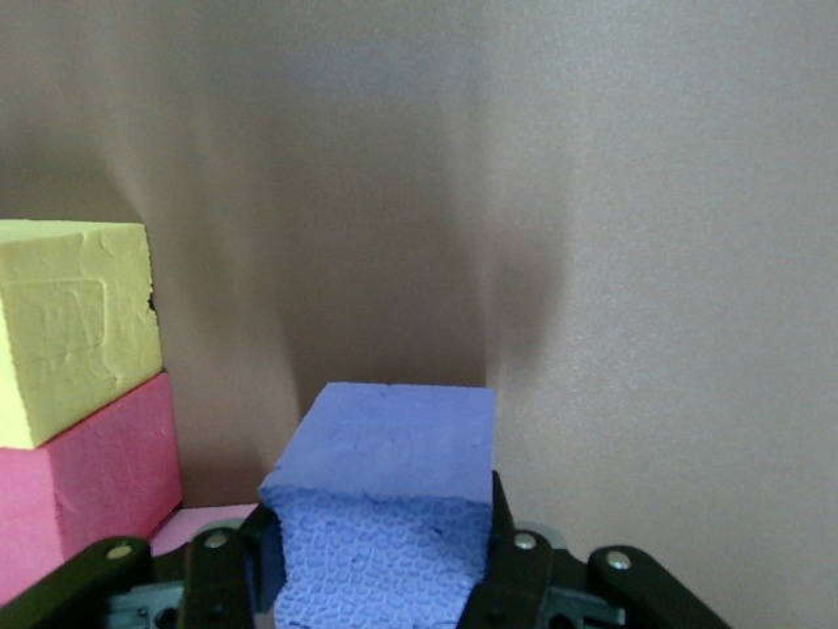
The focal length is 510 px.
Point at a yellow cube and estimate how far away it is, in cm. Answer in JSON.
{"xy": [80, 334], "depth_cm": 15.8}
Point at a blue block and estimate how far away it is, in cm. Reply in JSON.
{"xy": [376, 490], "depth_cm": 12.2}
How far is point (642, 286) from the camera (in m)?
0.167
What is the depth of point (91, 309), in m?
0.162
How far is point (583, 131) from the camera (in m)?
0.157
